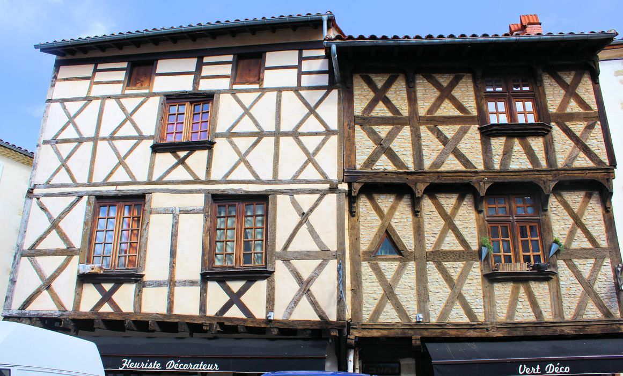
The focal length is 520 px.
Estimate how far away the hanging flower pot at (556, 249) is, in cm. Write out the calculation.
Edges: (562, 243), (548, 257)
Real size ≈ 37.1 cm
Size in pixels = √((562 - 548)² + (257 - 243)²) = 20 px
Distance from the camera = focal length · real size / size in pixels = 520 · 37.1 / 20 = 964.6 cm
